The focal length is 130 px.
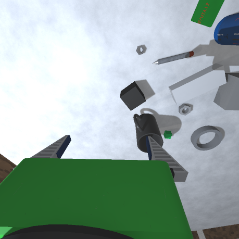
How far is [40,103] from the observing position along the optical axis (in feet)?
1.450

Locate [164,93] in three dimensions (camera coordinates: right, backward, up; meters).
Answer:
(0.139, -0.400, 0.080)

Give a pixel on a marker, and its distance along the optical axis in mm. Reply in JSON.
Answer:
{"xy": [174, 57], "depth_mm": 336}

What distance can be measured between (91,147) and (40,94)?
0.855 ft

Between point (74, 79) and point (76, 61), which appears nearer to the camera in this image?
point (76, 61)

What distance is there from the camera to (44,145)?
54.0 cm

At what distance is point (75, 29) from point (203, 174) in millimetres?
737

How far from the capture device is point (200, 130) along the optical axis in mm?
447

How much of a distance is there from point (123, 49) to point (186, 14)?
0.163 m

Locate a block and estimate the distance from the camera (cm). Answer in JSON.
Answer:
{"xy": [132, 96], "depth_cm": 35.5}

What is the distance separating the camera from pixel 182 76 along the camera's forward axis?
370 mm

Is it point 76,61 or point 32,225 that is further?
point 76,61

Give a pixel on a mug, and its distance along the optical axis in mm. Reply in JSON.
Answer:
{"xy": [146, 128], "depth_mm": 364}

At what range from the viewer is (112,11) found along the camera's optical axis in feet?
1.005

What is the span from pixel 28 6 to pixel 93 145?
438 millimetres

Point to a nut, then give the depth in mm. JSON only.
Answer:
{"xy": [142, 51], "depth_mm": 336}

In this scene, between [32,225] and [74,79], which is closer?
[32,225]

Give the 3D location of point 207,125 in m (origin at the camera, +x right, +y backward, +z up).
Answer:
(0.311, -0.450, -0.020)

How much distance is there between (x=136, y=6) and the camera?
0.977ft

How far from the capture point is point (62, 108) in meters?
0.446

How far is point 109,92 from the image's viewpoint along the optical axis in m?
0.407
